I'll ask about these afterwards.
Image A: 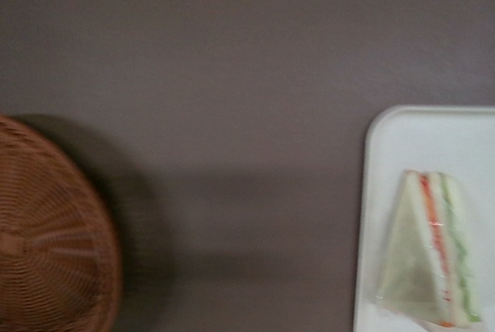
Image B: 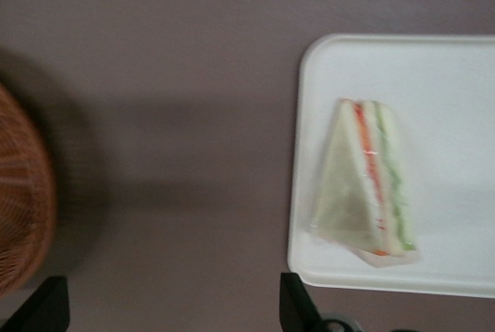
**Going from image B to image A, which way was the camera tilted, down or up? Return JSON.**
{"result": "up"}

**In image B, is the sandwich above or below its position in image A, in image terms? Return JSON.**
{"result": "above"}

